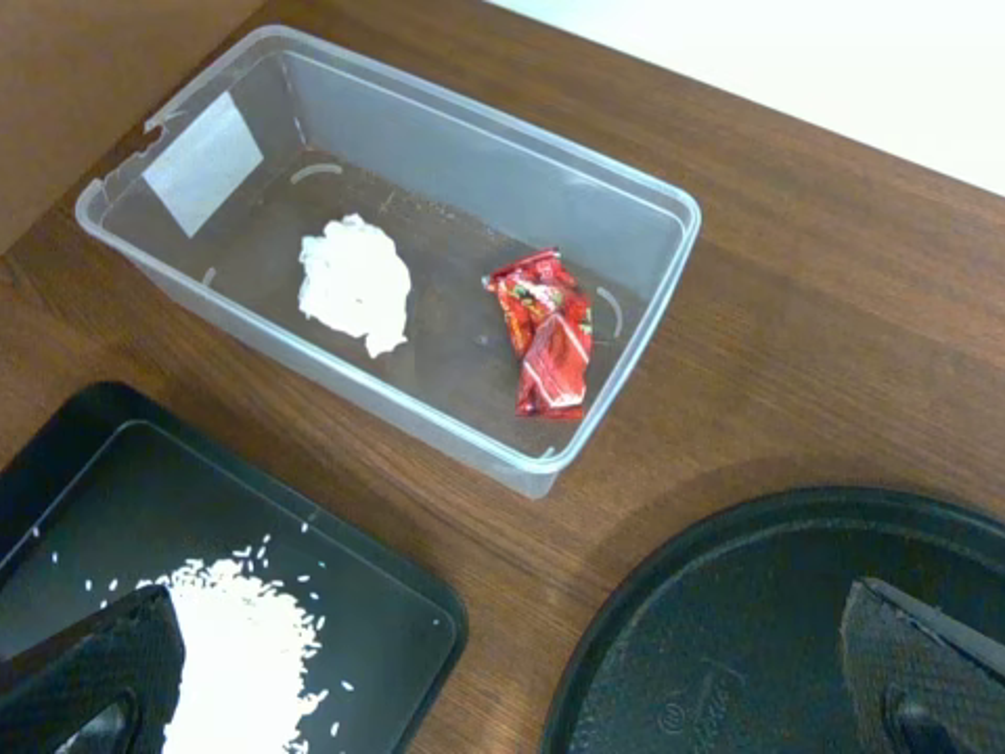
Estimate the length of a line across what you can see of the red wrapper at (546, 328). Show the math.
Physical size ≈ 11.1 cm
Edge pixels: (529, 255), (568, 418)
Size in pixels = √((568 - 529)² + (418 - 255)²) = 168 px
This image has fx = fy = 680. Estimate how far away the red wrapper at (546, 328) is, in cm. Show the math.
Depth = focal length · physical size / size in pixels = 680 · 11.1 / 168 = 44.9 cm
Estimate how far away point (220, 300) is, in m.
0.36
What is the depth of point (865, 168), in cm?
51.9
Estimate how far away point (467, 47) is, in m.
0.58
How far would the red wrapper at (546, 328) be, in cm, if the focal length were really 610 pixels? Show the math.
Depth = focal length · physical size / size in pixels = 610 · 11.1 / 168 = 40.3 cm
